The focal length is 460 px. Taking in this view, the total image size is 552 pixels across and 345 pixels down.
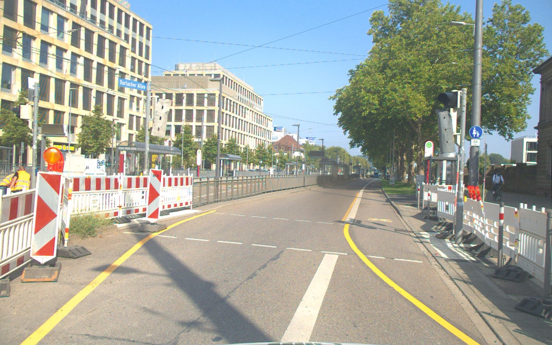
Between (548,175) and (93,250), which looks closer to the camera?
(93,250)

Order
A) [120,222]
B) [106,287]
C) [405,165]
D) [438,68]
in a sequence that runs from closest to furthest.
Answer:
[106,287] → [120,222] → [438,68] → [405,165]

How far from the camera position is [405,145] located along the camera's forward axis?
7233cm

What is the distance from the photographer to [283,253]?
8922 mm

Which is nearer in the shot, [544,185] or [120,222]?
[120,222]

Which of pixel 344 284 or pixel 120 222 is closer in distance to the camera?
pixel 344 284

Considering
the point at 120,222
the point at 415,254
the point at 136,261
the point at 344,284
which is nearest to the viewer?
the point at 344,284

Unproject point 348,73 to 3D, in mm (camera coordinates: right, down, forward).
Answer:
(7475, -10108, 51040)

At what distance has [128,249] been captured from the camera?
8.70 meters

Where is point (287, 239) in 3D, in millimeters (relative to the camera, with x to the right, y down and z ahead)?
(178, 1559, 10940)

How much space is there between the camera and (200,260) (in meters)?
7.97

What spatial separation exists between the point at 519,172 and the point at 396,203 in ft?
68.4

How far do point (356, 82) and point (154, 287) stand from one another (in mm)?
37230

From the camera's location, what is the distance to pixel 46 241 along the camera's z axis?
586 cm

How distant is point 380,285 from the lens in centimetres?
698

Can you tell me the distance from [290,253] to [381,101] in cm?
3154

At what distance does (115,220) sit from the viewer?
10.6 metres

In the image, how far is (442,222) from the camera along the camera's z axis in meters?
16.9

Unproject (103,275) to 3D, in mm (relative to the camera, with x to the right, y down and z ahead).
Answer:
(-2504, 1426, 6580)

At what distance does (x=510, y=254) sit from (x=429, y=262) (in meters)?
1.46

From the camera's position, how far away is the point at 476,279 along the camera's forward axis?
24.6ft

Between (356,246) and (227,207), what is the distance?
7.72 meters

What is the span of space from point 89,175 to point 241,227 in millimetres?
25075
